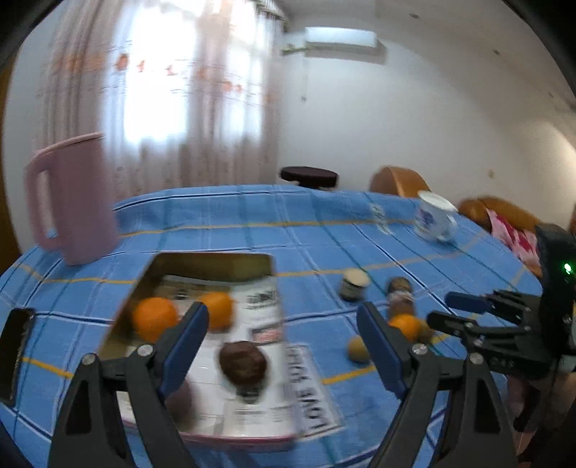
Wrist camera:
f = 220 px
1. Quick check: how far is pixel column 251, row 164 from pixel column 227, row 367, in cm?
About 212.3 cm, straight-line.
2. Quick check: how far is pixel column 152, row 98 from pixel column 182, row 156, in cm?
About 45.9 cm, straight-line.
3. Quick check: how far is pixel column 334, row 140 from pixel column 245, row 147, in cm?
About 105.2 cm, straight-line.
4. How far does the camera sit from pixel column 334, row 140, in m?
Estimated at 2.278 m.
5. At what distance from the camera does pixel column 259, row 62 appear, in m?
1.574 m, roughly.
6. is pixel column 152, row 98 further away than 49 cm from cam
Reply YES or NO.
YES
